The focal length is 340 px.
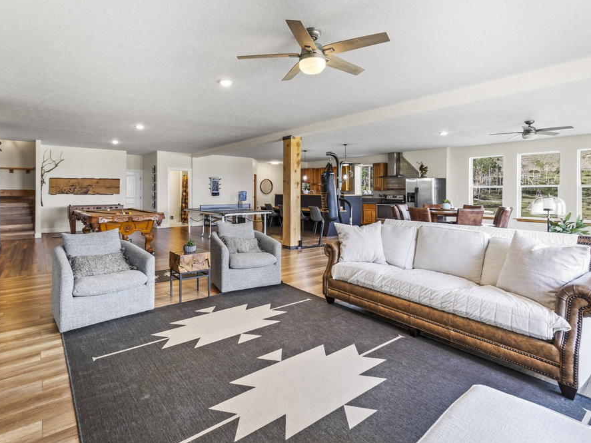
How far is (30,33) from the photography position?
2.72m

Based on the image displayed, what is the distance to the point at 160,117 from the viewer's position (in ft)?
19.3

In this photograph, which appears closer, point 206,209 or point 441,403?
point 441,403

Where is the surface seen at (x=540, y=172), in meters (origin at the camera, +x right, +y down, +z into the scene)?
(5.83, -1.16, 8.44)

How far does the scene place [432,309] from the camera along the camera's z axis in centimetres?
275

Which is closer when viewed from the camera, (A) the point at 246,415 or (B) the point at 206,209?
(A) the point at 246,415

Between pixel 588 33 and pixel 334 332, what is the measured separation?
3300mm

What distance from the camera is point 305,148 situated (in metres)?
9.61

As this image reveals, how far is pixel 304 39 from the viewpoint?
2.49 metres

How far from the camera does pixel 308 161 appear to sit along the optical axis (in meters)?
13.8

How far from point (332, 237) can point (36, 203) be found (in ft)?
24.9

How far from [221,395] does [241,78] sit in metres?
3.32

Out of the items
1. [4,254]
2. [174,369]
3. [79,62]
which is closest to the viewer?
[174,369]

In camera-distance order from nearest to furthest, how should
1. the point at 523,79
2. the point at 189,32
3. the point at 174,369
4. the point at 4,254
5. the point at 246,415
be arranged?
the point at 246,415, the point at 174,369, the point at 189,32, the point at 523,79, the point at 4,254

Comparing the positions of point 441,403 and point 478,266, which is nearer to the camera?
point 441,403

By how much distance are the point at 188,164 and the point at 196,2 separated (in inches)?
366

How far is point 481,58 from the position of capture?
11.3ft

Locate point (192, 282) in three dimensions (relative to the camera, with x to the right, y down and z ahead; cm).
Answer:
(-137, 81, 444)

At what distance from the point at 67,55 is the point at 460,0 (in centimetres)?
345

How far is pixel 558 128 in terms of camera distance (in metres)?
5.64

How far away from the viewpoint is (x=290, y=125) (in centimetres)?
678

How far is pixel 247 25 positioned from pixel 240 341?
100 inches

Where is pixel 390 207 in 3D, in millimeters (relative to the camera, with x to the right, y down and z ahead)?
(2730, -407, 10027)
